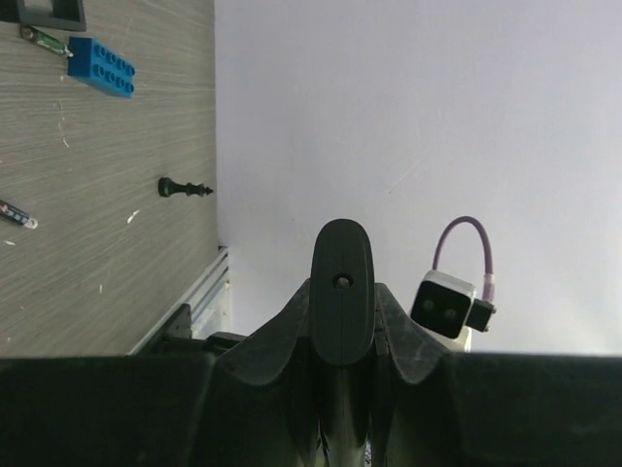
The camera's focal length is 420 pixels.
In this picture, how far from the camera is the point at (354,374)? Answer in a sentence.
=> The estimated depth of the point at (354,374) from the camera is 0.084 meters.
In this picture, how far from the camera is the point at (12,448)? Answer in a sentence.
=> The estimated depth of the point at (12,448) from the camera is 0.032 meters.
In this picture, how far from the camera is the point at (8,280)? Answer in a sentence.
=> The estimated depth of the point at (8,280) from the camera is 0.319 meters.
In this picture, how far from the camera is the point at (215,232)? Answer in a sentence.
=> The estimated depth of the point at (215,232) from the camera is 0.771 meters.
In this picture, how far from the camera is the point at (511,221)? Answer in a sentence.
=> The estimated depth of the point at (511,221) from the camera is 0.750 meters.
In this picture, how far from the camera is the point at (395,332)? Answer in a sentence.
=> The estimated depth of the point at (395,332) from the camera is 0.091 meters.
